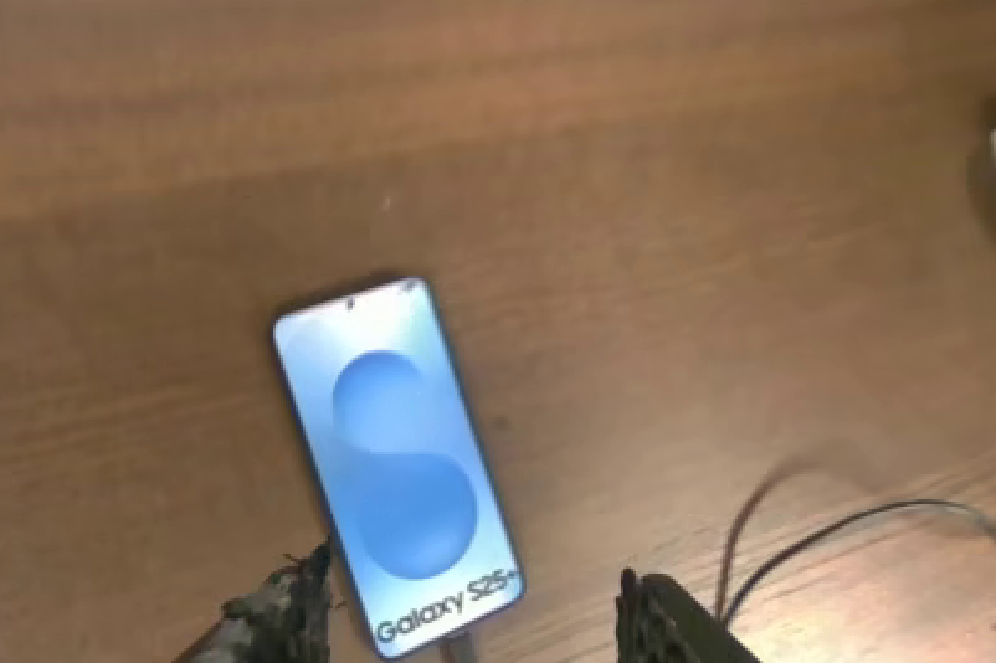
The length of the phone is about 15.7 cm.
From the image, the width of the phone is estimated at 7.2 cm.
